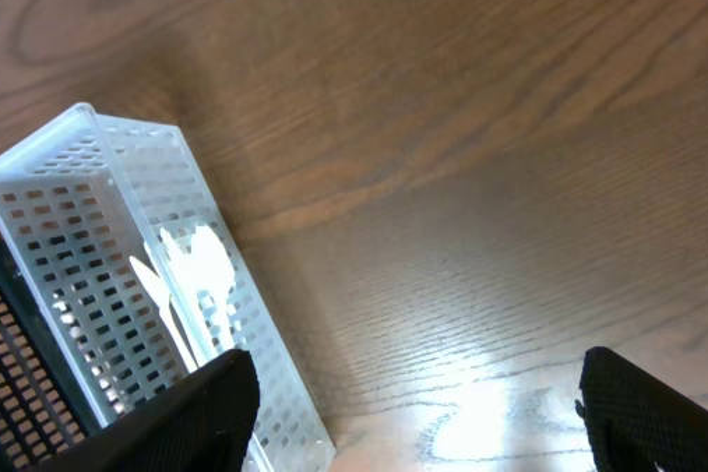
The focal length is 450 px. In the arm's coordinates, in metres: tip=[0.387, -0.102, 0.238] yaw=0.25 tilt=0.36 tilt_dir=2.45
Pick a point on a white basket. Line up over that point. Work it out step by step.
White basket: at (97, 185)
Going straight down, the gripper lands at: (485, 220)
Error right in the image ≈ -0.344 m
Error up in the image ≈ 0.020 m
Image right, in the arm's axes = (cos(yaw), sin(yaw)) = (cos(0.25), sin(0.25)) = (0.969, 0.247)
Image up, in the arm's axes = (-sin(yaw), cos(yaw)) = (-0.247, 0.969)
Move = error right × image right + error up × image up = -0.344 × (0.969, 0.247) + 0.020 × (-0.247, 0.969) = (-0.338, -0.066) m
New position = tip + move = (0.387, -0.102) + (-0.338, -0.066) = (0.049, -0.168) m
Distance to move = √((-0.338)² + (-0.066)²) = 0.344 m
Lined up before the move (within 0.02 m)? 0.344 ≥ 0.02, so no
